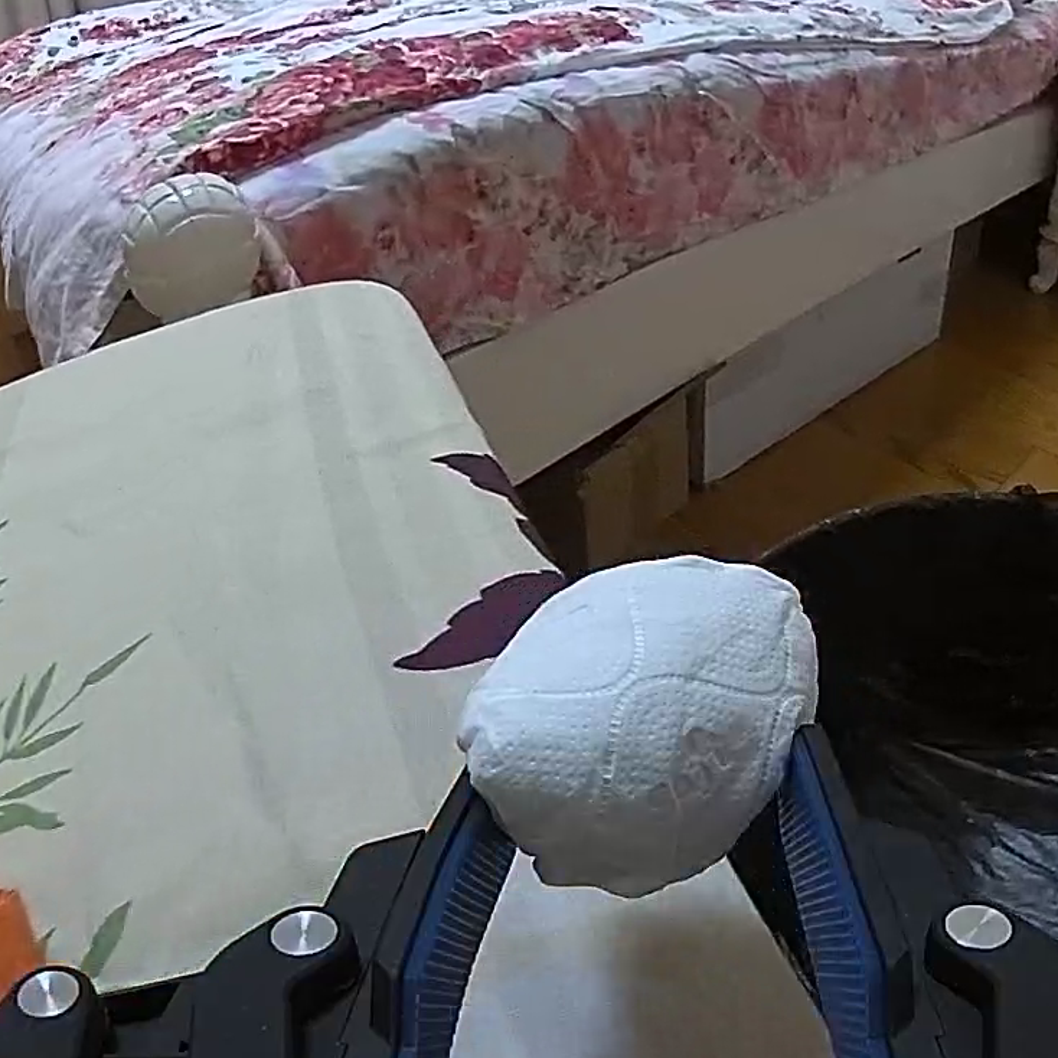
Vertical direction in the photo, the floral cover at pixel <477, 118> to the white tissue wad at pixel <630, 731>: down.
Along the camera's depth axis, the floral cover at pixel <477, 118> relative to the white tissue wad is farther.
